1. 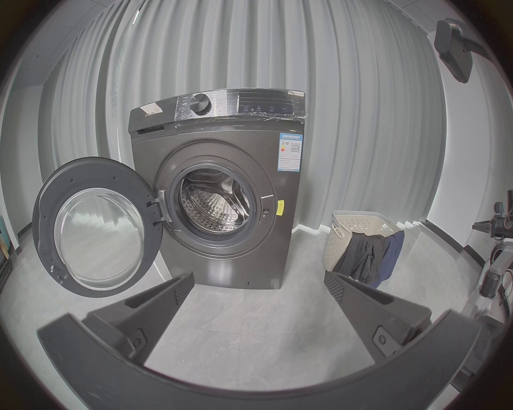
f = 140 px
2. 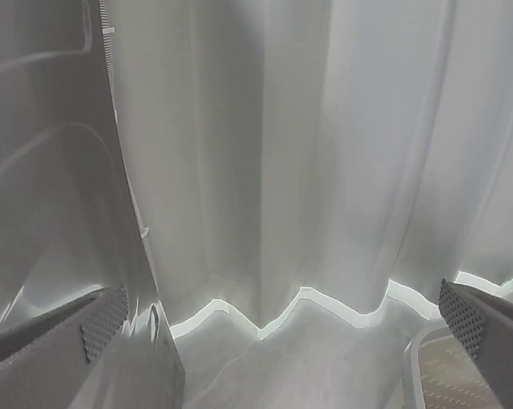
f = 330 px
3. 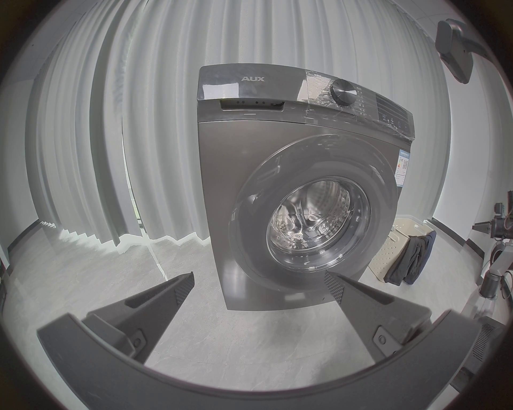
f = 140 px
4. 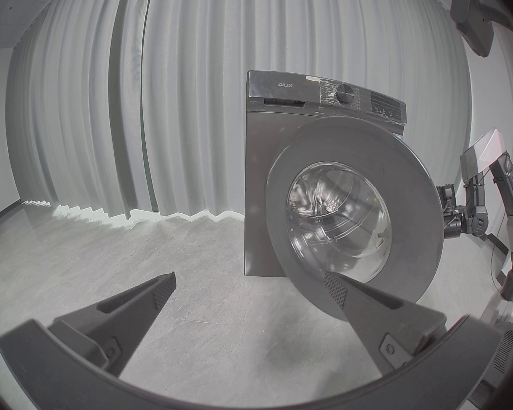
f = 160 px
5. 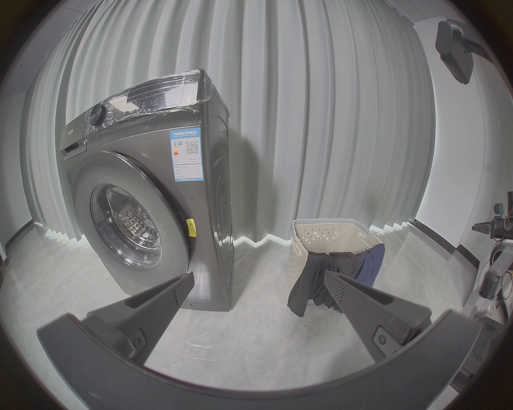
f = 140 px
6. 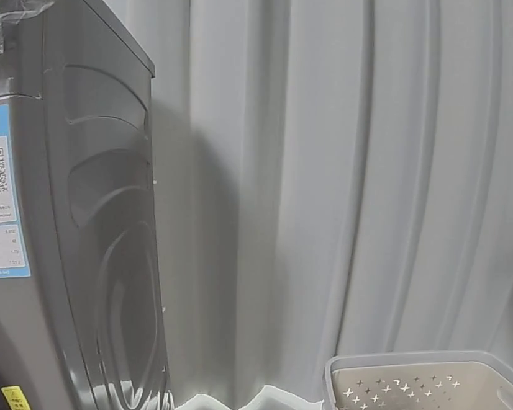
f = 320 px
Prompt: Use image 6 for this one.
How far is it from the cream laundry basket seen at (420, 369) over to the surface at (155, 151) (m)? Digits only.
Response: 0.672

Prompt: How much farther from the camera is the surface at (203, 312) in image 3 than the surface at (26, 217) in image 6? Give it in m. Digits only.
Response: 0.336

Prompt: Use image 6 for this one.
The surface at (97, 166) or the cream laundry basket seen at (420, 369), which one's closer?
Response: surface at (97, 166)

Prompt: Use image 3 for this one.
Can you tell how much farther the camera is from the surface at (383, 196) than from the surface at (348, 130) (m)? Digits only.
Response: 0.038

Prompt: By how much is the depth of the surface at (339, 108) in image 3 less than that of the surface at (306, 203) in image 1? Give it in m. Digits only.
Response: 0.862

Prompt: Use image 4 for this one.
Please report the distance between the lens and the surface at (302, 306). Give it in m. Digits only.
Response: 0.614

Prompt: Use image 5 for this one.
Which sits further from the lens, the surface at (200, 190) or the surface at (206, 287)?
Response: surface at (206, 287)

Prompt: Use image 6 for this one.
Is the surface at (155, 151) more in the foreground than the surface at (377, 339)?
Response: Yes.

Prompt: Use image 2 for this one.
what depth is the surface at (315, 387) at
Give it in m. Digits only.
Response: 0.623

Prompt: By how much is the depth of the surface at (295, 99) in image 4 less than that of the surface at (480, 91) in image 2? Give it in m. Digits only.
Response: 0.073

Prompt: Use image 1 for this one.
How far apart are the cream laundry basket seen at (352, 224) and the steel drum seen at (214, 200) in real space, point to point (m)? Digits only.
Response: 0.842

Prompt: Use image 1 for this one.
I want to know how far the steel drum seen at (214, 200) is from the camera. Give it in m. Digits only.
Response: 0.764

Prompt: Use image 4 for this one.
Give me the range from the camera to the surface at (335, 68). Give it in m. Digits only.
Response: 0.727

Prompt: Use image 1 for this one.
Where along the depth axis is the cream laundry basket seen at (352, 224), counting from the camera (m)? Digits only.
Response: 0.755

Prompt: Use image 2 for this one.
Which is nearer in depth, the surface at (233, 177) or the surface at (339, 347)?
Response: surface at (233, 177)

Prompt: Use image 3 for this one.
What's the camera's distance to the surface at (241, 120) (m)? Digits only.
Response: 0.240

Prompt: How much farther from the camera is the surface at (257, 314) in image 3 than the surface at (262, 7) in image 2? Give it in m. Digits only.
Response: 0.176

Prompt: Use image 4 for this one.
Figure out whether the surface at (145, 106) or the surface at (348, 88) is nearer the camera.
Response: surface at (348, 88)

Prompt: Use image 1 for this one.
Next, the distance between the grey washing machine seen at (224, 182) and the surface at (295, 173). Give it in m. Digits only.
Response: 0.425

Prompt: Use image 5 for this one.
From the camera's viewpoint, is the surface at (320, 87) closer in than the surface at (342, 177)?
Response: Yes.

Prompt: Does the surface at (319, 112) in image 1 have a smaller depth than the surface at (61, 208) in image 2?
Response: No.

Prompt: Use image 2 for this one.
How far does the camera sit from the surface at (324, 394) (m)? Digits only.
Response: 0.611

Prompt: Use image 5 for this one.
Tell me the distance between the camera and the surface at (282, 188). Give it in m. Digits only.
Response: 0.894

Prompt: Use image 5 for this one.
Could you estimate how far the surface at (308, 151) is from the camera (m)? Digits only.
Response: 0.827

